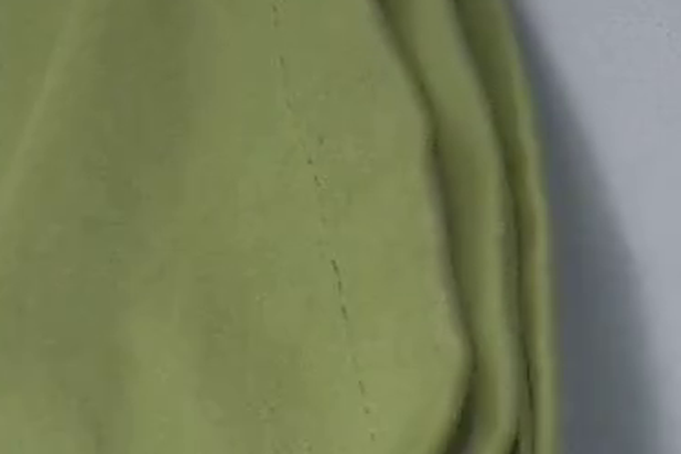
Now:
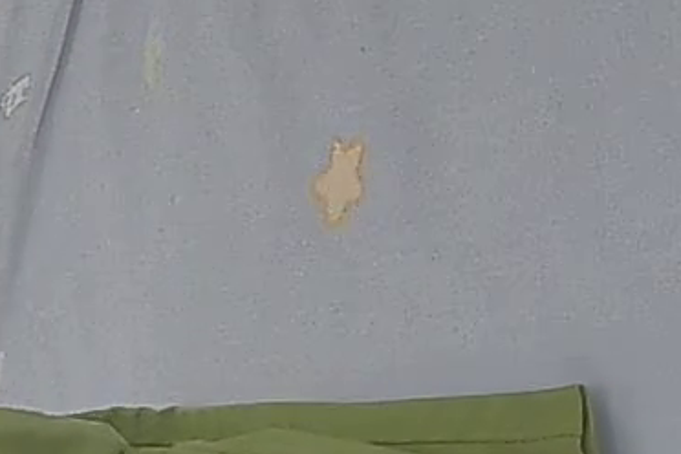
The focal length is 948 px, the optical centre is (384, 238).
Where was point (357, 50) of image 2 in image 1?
hidden
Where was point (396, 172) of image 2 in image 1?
hidden
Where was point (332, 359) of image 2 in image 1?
out of view
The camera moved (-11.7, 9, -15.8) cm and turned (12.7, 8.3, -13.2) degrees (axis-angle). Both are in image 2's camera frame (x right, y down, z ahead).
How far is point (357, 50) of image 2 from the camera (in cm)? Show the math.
Match in image 1: hidden, so can't triangulate
Depth: about 39.1 cm
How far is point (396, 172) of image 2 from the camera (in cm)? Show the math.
Match in image 1: hidden, so can't triangulate
Depth: about 34.8 cm
